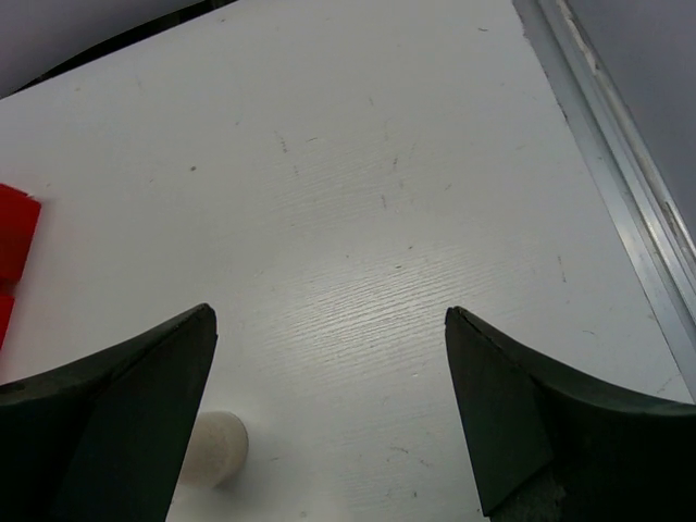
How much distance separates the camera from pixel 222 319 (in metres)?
0.43

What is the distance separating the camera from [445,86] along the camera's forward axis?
0.44 metres

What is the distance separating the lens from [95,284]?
48.0cm

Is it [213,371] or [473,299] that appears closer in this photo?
[473,299]

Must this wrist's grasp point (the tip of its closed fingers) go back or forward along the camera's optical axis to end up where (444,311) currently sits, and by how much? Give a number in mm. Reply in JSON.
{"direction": "forward", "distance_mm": 233}

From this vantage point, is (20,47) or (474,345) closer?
(474,345)

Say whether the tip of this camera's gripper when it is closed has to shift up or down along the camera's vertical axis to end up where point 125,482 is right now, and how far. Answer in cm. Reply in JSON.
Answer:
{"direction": "down", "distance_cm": 2.9}

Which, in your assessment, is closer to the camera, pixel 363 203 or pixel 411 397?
pixel 411 397

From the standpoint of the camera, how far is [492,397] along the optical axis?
0.10m

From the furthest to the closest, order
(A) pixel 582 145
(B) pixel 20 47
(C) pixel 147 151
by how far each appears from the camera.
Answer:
1. (B) pixel 20 47
2. (C) pixel 147 151
3. (A) pixel 582 145

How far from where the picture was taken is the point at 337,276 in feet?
1.36

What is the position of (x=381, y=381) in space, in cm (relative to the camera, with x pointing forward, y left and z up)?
(38.0, -2.9, -10.1)

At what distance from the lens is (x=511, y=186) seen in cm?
39.7

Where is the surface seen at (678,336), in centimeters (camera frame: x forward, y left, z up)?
(34.2, -26.8, -5.6)

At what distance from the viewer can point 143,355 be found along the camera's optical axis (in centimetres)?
9.6

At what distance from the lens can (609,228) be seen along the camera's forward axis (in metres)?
0.37

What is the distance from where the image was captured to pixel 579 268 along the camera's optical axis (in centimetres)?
36.5

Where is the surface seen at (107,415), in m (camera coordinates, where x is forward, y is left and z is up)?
(0.081, 0.047, -0.029)

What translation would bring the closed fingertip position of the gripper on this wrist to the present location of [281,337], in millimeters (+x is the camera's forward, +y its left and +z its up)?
(263, 59, -51)

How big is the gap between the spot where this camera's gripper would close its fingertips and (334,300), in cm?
26.0

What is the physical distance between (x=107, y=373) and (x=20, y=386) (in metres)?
0.01

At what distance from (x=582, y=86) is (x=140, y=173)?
49.4 cm

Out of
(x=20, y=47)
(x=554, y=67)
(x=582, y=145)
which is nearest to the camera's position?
(x=582, y=145)

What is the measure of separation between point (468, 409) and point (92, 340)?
46.4 centimetres

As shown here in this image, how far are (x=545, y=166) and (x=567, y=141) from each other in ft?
0.10

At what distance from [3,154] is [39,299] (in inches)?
8.95

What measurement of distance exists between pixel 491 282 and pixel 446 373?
0.296ft
